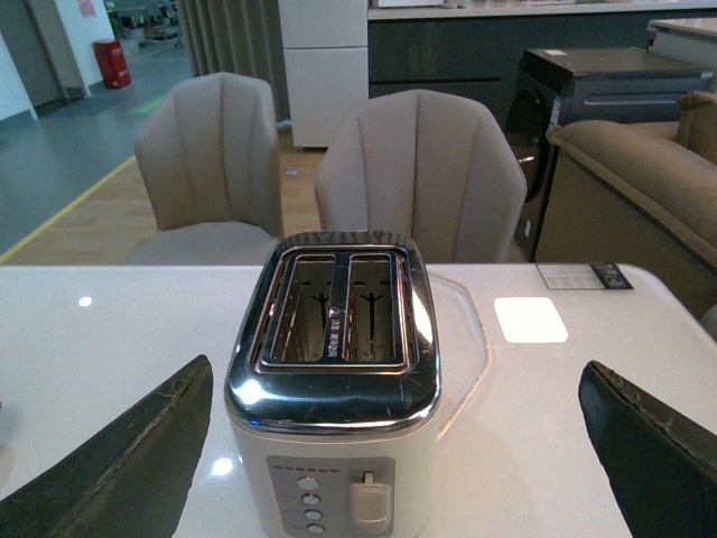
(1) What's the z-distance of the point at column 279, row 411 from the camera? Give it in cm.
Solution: 28.3
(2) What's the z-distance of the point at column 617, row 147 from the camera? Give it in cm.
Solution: 135.8
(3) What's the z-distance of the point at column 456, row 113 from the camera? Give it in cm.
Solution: 106.1
